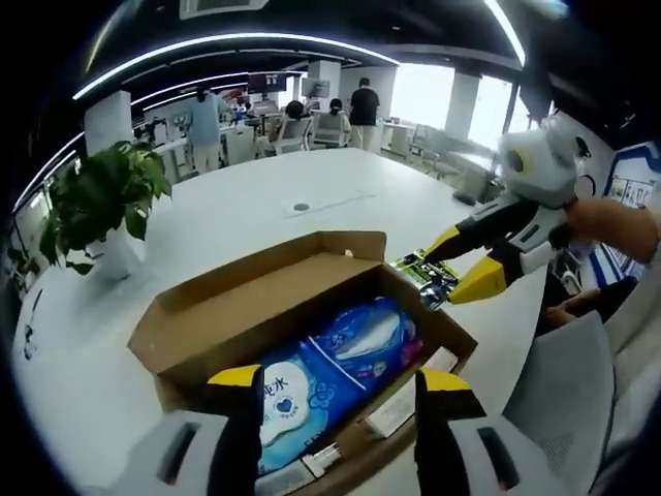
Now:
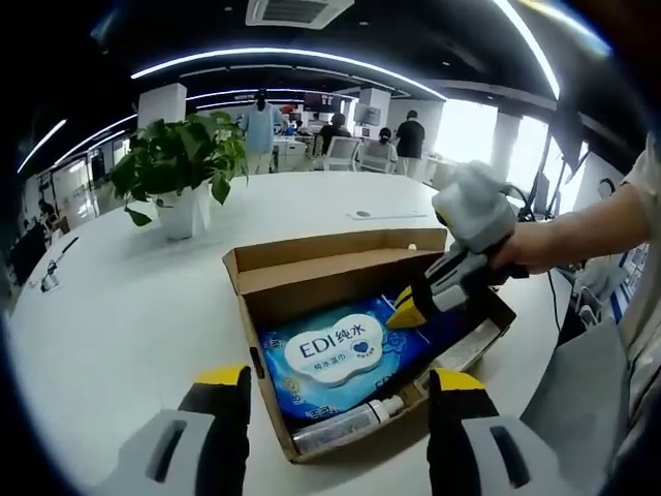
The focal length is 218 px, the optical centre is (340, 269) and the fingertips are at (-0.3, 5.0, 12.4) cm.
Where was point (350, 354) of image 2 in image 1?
[274, 415]
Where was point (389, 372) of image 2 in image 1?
[318, 429]
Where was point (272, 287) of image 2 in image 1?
[182, 362]
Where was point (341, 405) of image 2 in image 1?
[274, 464]
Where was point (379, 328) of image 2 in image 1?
[304, 379]
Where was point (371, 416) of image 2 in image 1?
[305, 472]
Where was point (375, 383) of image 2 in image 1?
[304, 443]
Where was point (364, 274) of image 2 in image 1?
[284, 314]
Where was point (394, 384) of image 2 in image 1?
[325, 440]
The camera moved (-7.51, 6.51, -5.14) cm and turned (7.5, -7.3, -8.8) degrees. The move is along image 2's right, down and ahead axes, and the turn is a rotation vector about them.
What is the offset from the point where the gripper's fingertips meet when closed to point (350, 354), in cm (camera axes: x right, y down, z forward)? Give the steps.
Match in image 1: (274, 415)
Lens distortion: too large to triangulate
Estimated depth: about 21.0 cm
Right of the camera: about 1.0 cm
Down from the camera: about 8.6 cm
Offset = (right, down, depth) - fingertips = (1.0, 8.6, 21.0) - (-0.3, 5.0, 12.4) = (1.3, 3.6, 8.6) cm
Between the fingers? no
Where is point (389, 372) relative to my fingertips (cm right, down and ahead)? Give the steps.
Match in image 1: (318, 429)
Lens distortion: too large to triangulate
Estimated depth: about 19.8 cm
Right of the camera: about 4.9 cm
Down from the camera: about 10.3 cm
Offset = (right, down, depth) - fingertips = (4.9, 10.3, 19.8) - (-0.3, 5.0, 12.4) = (5.2, 5.3, 7.4) cm
Between the fingers? no
